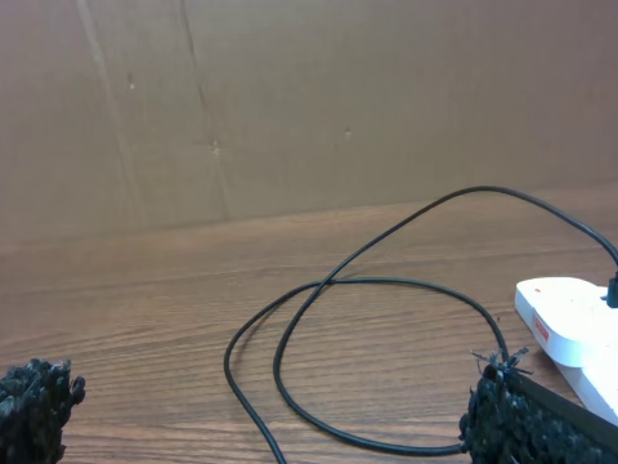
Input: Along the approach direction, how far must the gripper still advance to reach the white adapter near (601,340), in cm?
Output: 13.9
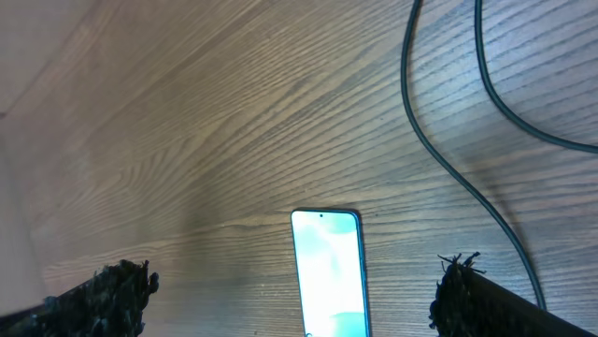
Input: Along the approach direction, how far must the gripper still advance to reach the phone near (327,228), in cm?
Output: 17.7
